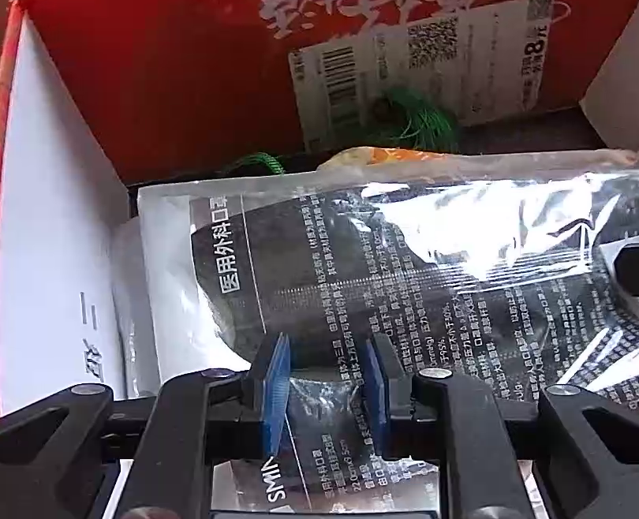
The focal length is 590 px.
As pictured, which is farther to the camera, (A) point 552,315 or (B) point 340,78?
(B) point 340,78

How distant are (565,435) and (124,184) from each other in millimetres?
213

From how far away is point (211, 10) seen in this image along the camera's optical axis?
0.189m

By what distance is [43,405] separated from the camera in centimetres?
8.7

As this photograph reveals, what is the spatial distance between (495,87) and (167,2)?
0.513 ft

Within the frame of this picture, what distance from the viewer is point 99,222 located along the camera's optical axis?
0.198m

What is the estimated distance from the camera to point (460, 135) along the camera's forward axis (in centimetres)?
27.2

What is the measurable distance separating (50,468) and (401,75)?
21.1cm

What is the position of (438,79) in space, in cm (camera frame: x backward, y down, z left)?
(-24.5, -7.8, -5.2)

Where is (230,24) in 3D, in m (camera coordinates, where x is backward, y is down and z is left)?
(-0.197, -0.083, 0.032)

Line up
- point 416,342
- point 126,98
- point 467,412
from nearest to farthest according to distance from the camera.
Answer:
point 467,412, point 416,342, point 126,98

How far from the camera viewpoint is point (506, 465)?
0.074 m

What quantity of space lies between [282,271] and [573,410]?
0.095m

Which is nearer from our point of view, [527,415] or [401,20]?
[527,415]

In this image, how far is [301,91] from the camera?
0.231 meters

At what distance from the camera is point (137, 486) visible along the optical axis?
6.9 centimetres

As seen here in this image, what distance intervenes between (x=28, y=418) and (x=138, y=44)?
0.490 ft

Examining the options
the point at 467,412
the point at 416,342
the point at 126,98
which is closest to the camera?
the point at 467,412

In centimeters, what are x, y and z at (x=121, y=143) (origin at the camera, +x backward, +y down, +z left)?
(-22.6, -4.6, 8.0)

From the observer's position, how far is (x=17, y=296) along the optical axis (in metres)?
0.120

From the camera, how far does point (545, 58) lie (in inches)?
9.94

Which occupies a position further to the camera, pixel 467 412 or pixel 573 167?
pixel 573 167

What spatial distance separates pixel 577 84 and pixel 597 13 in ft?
0.146
